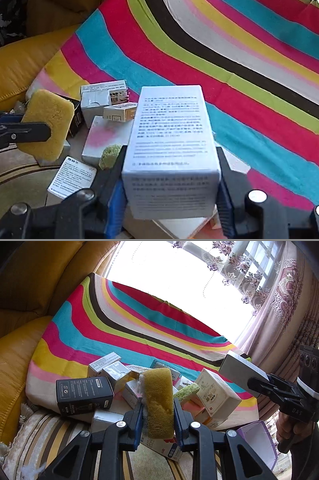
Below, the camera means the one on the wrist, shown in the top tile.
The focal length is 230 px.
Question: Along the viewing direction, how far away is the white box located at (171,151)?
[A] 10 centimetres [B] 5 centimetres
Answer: A

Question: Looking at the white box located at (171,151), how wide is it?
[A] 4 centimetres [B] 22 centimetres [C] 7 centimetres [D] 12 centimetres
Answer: A

